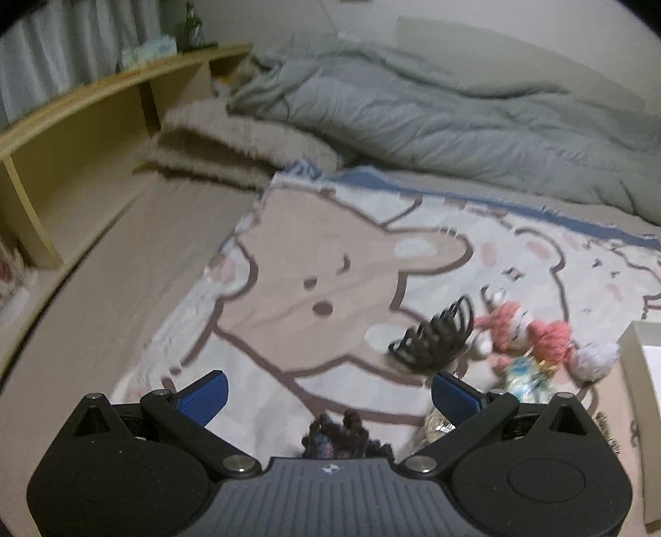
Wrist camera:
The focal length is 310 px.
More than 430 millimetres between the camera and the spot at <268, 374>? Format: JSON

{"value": false}

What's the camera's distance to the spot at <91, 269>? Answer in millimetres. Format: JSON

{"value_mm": 442}

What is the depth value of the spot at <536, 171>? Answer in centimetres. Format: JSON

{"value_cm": 56.8}

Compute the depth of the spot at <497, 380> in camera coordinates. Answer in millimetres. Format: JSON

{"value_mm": 289}

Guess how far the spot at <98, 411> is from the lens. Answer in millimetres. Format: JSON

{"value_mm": 71}

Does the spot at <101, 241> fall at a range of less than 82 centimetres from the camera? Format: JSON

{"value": true}

